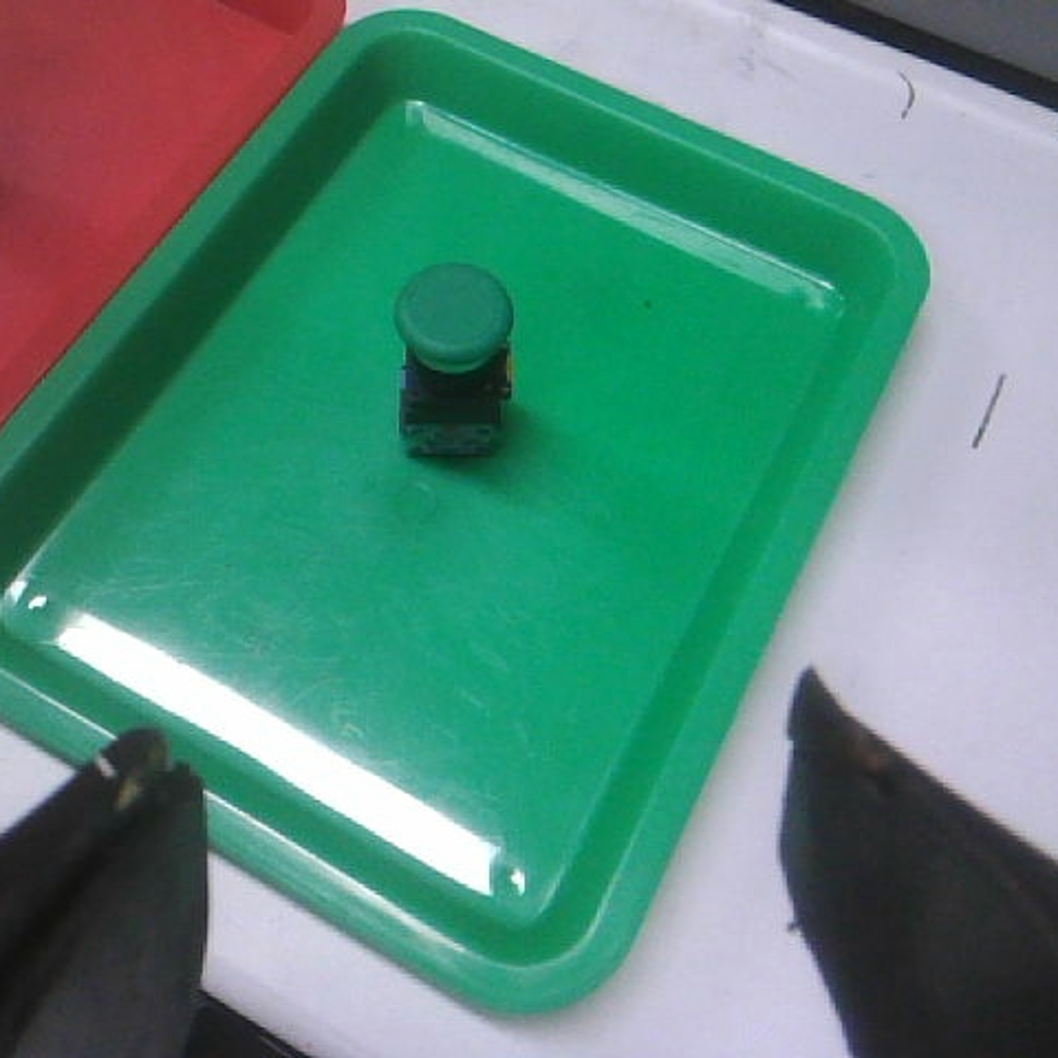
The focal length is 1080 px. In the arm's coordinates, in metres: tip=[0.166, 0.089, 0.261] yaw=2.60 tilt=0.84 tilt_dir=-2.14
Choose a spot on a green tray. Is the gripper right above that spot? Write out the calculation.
Green tray: at (450, 682)
Going straight down, the gripper lands at: (475, 967)
Gap right in the image ≈ -0.006 m
Gap up in the image ≈ 0.088 m
Image right, in the arm's axes = (cos(yaw), sin(yaw)) = (cos(2.60), sin(2.60)) = (-0.857, 0.516)
Image up, in the arm's axes = (-sin(yaw), cos(yaw)) = (-0.516, -0.857)
Move = gap right × image right + gap up × image up = -0.006 × (-0.857, 0.516) + 0.088 × (-0.516, -0.857) = (-0.040, -0.079) m
Goal = tip + move = (0.166, 0.089) + (-0.040, -0.079) = (0.126, 0.010) m
Distance to move = √((-0.040)² + (-0.079)²) = 0.089 m
Lined up (within 0.02 m)? 0.089 ≥ 0.02, so no
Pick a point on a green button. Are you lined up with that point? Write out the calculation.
Green button: at (455, 307)
Going straight down, the gripper lands at: (475, 967)
Gap right in the image ≈ -0.003 m
Gap up in the image ≈ 0.185 m
Image right, in the arm's axes = (cos(yaw), sin(yaw)) = (cos(2.60), sin(2.60)) = (-0.857, 0.516)
Image up, in the arm's axes = (-sin(yaw), cos(yaw)) = (-0.516, -0.857)
Move = gap right × image right + gap up × image up = -0.003 × (-0.857, 0.516) + 0.185 × (-0.516, -0.857) = (-0.093, -0.160) m
Goal = tip + move = (0.166, 0.089) + (-0.093, -0.160) = (0.073, -0.071) m
Distance to move = √((-0.093)² + (-0.160)²) = 0.185 m
Lined up (within 0.02 m)? 0.185 ≥ 0.02, so no
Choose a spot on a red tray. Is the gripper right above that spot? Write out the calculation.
Red tray: at (98, 111)
Going straight down, the gripper lands at: (475, 967)
Gap right in the image ≈ -0.153 m
Gap up in the image ≈ 0.340 m
Image right, in the arm's axes = (cos(yaw), sin(yaw)) = (cos(2.60), sin(2.60)) = (-0.857, 0.516)
Image up, in the arm's axes = (-sin(yaw), cos(yaw)) = (-0.516, -0.857)
Move = gap right × image right + gap up × image up = -0.153 × (-0.857, 0.516) + 0.340 × (-0.516, -0.857) = (-0.044, -0.370) m
Goal = tip + move = (0.166, 0.089) + (-0.044, -0.370) = (0.122, -0.281) m
Distance to move = √((-0.044)² + (-0.370)²) = 0.373 m
Lined up (within 0.02 m)? 0.373 ≥ 0.02, so no
